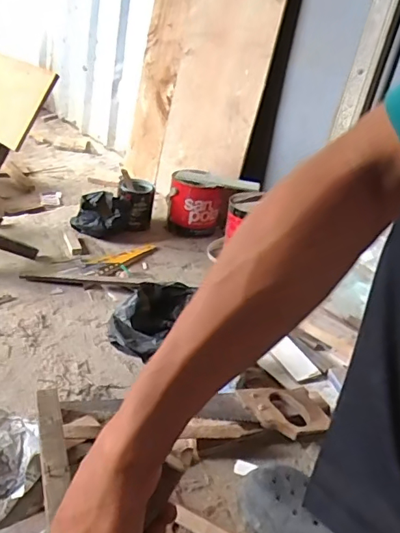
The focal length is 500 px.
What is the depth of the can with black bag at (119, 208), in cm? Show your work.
Endpoints: (70, 219), (153, 201)
Physical size ~ 24.0 cm
Size in the image = sqrt((153 - 70)**2 + (219 - 201)**2) = 85 px
Distance = focal length * physical size / size in the image = 500 * 24.0 / 85 = 141.2 cm
